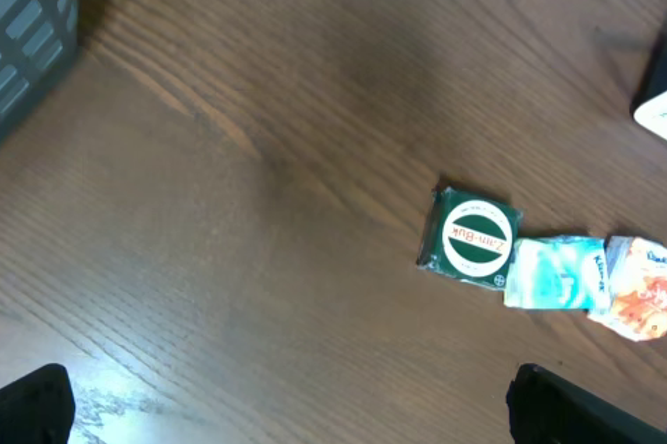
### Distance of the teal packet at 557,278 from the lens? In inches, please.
13

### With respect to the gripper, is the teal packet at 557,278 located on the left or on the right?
right

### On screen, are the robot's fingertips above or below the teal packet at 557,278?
below

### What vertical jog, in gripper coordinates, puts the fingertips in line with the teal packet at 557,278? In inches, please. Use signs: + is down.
4

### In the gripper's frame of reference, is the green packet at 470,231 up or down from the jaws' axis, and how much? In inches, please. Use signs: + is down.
3

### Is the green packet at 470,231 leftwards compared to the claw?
nope

